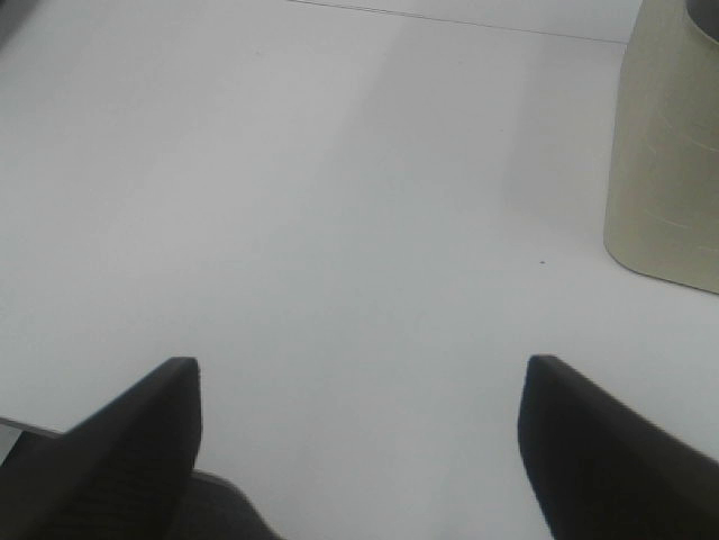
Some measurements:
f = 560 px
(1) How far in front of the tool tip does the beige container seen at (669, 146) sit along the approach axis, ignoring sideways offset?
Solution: Approximately 26.3cm
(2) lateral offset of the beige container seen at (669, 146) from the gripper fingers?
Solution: Right 20.6cm
